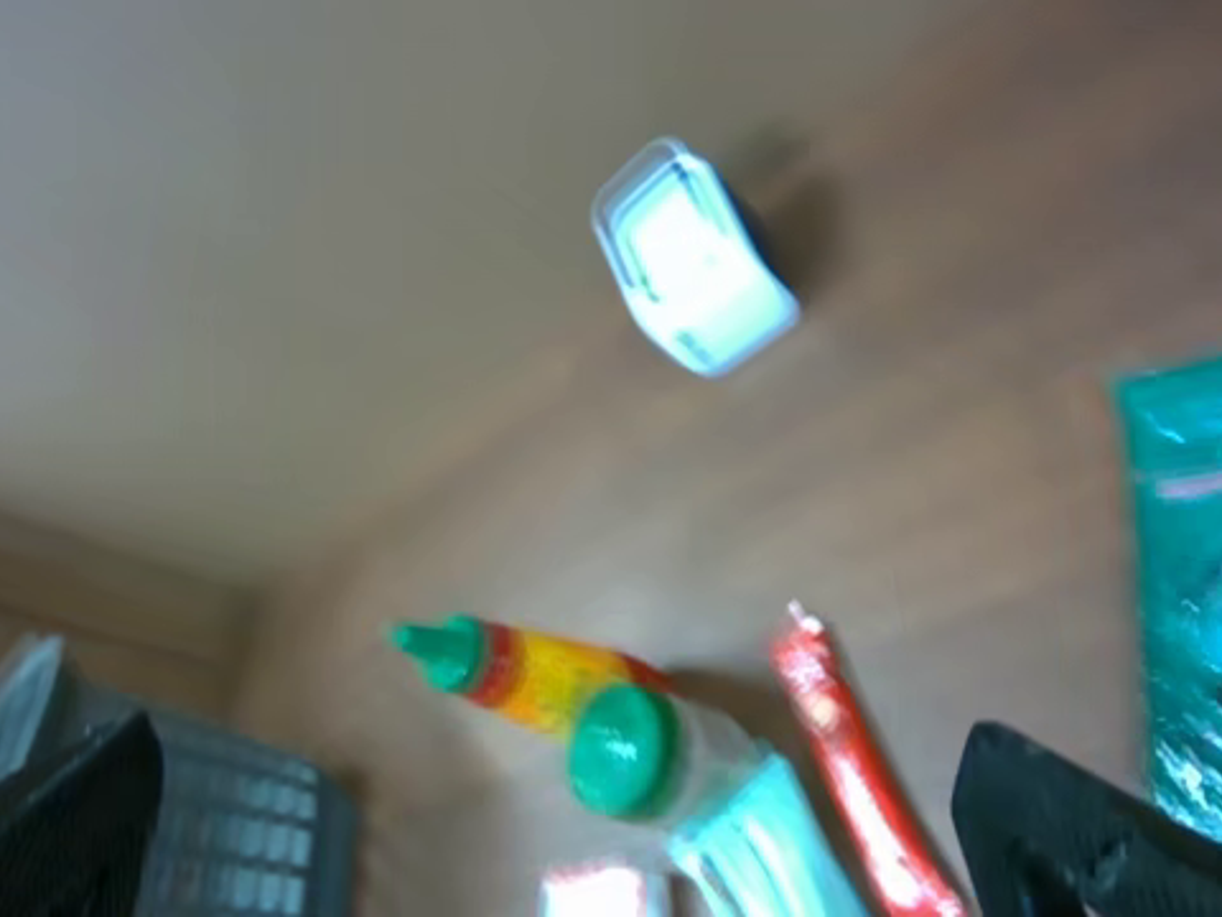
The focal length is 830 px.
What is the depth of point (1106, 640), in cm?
34.2
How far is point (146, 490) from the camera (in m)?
0.955
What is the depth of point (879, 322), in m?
0.504
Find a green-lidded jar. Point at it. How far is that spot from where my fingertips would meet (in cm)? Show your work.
Where the fingertips would meet: pixel (555, 759), depth ~ 9.5 cm
Green-lidded jar: pixel (663, 755), depth ~ 38.8 cm
Ahead = object depth - fingertip depth = 38.8 - 9.5 = 29.3 cm
Right of the fingertips ~ 5.0 cm
Down from the fingertips ~ 10.6 cm
Distance = sqrt(ahead**2 + right**2 + down**2) = sqrt(29.3**2 + 5.0**2 + 10.6**2) = 31.6 cm
